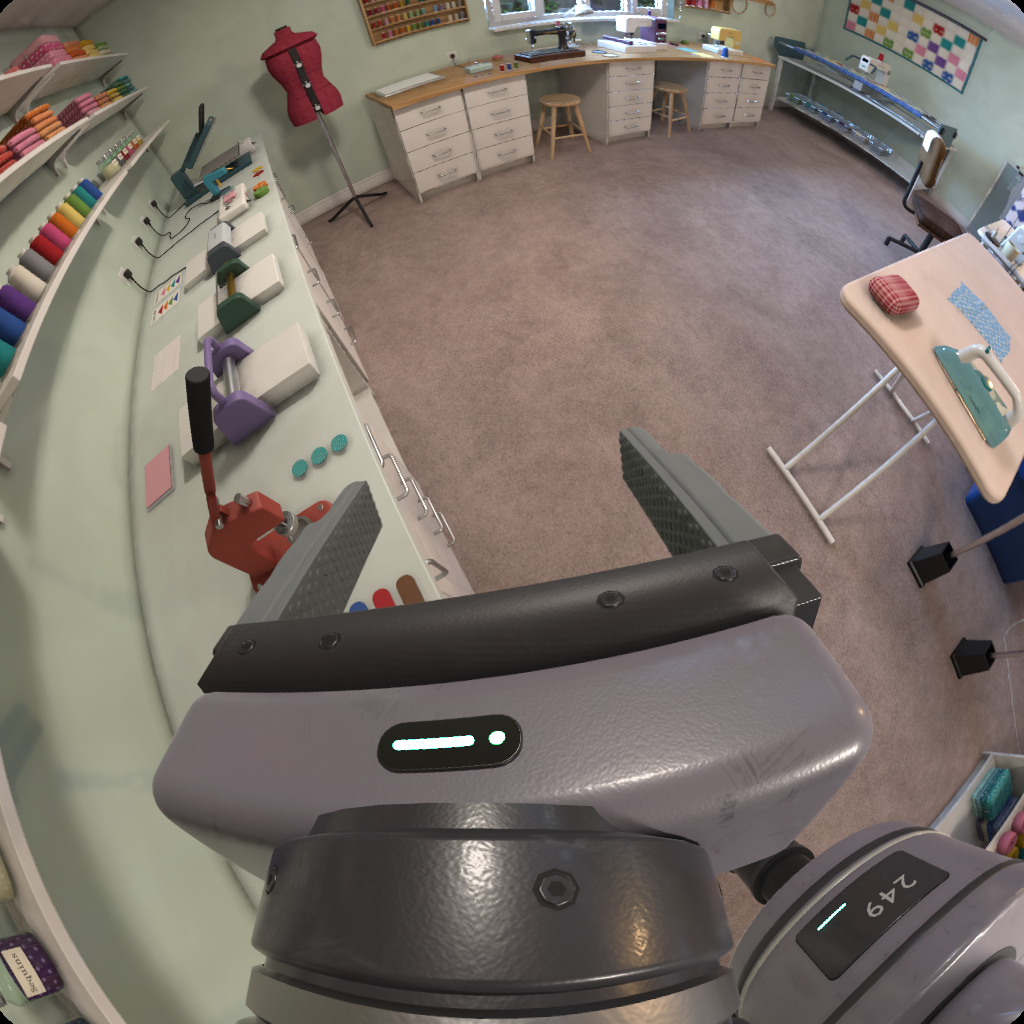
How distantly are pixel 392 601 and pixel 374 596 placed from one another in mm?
32

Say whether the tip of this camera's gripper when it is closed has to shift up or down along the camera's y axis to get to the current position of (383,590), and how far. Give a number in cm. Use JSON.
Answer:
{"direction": "down", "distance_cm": 13.5}

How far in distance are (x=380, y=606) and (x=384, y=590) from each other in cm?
2.6

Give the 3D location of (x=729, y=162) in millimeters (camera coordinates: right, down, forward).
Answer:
(1702, -2734, 2280)

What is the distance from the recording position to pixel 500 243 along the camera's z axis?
2.093 meters

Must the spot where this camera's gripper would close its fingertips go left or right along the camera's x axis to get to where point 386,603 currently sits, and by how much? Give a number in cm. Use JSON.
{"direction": "left", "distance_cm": 18.5}

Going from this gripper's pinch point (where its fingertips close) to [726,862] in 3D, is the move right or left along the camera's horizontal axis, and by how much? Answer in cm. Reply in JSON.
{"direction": "right", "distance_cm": 4.2}

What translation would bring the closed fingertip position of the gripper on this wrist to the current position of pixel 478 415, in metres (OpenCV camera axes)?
(-0.130, -0.382, 1.553)

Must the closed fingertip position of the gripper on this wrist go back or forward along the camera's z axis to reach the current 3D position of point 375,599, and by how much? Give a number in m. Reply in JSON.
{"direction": "forward", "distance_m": 0.450}

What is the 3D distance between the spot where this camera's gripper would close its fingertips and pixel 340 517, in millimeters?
68

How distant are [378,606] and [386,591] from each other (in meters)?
0.027

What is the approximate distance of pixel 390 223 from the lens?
7.581ft

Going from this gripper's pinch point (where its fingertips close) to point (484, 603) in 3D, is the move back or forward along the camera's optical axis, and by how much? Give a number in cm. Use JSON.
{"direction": "back", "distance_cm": 11.1}

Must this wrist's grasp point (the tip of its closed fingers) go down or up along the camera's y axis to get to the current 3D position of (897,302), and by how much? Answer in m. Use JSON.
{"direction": "up", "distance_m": 0.473}

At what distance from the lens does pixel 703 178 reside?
2.201 meters

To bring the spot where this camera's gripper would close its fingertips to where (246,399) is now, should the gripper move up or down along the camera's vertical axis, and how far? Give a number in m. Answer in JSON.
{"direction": "up", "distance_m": 0.201}

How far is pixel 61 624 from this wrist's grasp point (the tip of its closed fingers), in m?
0.874

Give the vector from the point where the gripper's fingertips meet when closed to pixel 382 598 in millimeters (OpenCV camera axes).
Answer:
(-192, 147, 449)

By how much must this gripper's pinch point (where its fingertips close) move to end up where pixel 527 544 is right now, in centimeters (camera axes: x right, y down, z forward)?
(6.3, 13.1, 136.0)

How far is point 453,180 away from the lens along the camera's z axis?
2.294 meters
